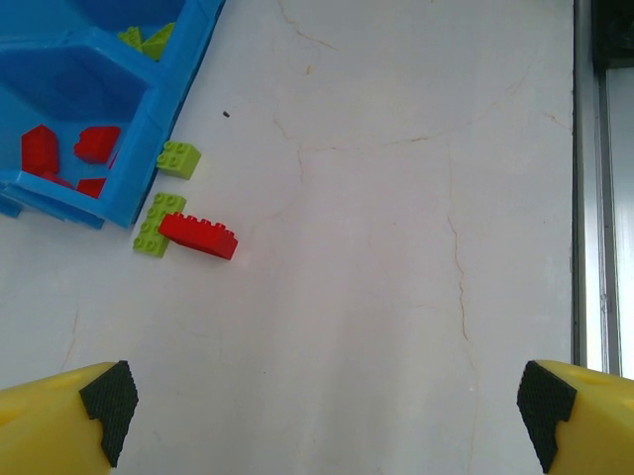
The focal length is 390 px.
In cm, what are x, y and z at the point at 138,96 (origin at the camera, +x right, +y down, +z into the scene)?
(-18.8, -14.7, 40.4)

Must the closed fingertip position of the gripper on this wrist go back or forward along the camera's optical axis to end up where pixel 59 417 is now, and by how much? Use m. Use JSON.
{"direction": "back", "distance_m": 0.023}

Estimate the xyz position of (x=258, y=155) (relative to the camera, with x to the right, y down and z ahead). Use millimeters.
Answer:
(-59, -80, 384)

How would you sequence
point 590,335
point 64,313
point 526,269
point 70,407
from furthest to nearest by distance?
point 64,313, point 526,269, point 590,335, point 70,407

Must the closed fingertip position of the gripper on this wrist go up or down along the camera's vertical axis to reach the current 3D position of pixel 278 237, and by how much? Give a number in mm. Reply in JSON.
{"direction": "up", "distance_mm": 35}

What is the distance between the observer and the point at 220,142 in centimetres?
40.6

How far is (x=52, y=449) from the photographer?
68mm

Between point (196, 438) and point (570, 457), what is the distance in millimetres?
288

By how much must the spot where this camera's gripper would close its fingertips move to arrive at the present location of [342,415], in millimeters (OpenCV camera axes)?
(16, 92, 182)

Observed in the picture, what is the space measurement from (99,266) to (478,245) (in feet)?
1.171

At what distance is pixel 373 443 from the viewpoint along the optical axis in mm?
263

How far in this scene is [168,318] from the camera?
0.346m

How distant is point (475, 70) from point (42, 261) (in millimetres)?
481

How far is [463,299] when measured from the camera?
0.921 ft

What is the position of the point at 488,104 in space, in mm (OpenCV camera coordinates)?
(147, -114, 333)

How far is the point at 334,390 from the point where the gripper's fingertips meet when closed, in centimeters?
20.5

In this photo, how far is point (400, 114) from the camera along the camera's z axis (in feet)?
1.164

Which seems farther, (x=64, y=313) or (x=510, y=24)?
(x=64, y=313)

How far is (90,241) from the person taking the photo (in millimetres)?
408

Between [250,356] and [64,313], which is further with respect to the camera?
[64,313]

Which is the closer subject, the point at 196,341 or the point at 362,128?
the point at 196,341

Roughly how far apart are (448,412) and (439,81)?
278 millimetres

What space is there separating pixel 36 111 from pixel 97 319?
11.55 inches

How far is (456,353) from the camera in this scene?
0.269 metres

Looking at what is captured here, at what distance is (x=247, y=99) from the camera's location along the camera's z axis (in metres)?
0.418

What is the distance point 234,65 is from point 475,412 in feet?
1.363

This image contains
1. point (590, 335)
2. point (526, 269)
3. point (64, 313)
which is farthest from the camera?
point (64, 313)
